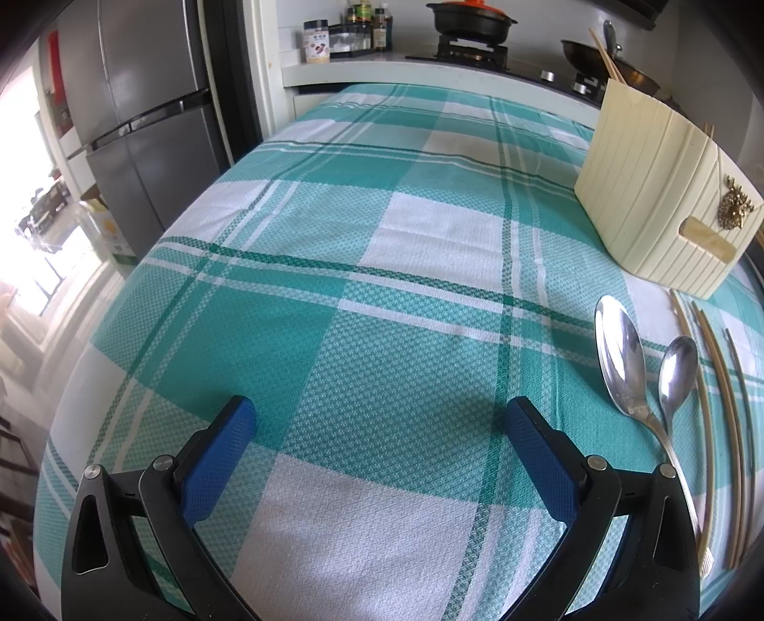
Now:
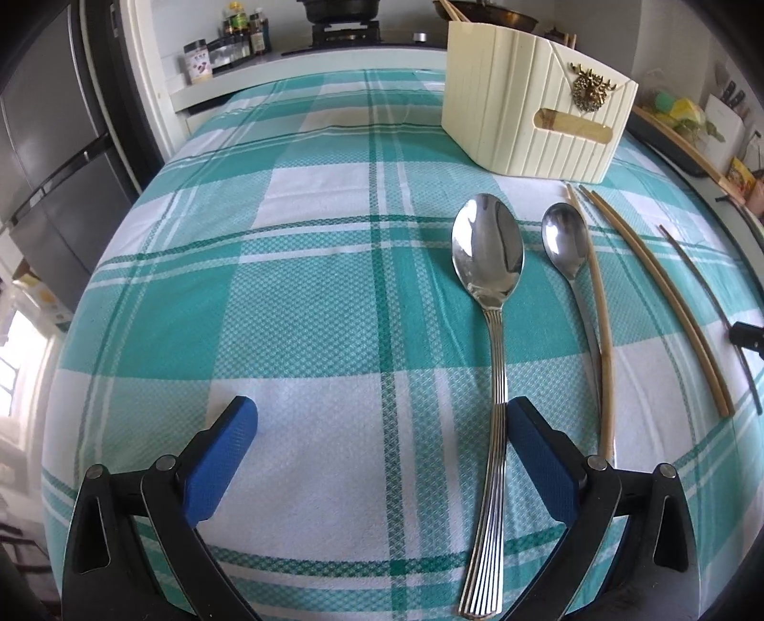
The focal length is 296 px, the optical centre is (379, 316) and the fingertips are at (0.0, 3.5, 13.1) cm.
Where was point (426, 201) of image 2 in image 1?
[560, 291]
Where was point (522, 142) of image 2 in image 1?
[661, 245]
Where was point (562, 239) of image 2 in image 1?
[676, 374]
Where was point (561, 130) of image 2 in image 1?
[696, 242]
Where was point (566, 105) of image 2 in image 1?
[710, 218]
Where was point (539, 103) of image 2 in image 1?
[690, 210]
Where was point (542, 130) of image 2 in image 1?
[682, 238]
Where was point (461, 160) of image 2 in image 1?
[594, 243]
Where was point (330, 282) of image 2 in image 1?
[448, 374]
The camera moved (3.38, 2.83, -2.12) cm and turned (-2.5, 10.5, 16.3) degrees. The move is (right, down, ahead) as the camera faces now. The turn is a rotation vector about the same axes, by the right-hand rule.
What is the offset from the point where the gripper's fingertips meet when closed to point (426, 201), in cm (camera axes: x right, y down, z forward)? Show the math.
Same point in image 1: (560, 291)
Lens distortion: too large to triangulate
Estimated depth ~ 17.2 cm
Right of the camera ~ 2.9 cm
Down from the camera ~ -7.2 cm
From the fingertips = (right, down, depth) - fingertips = (2.9, -7.2, 17.2) - (0.0, 3.5, 13.1) = (2.9, -10.7, 4.1) cm
Is that point where the fingertips would close? no
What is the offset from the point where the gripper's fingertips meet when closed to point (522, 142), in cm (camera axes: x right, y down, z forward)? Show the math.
Same point in image 1: (661, 245)
Lens distortion: too large to triangulate
Estimated depth ~ 16.7 cm
Right of the camera ~ 10.2 cm
Down from the camera ~ -12.5 cm
From the fingertips = (right, down, depth) - fingertips = (10.2, -12.5, 16.7) - (0.0, 3.5, 13.1) = (10.2, -16.0, 3.6) cm
Is that point where the fingertips would close? no
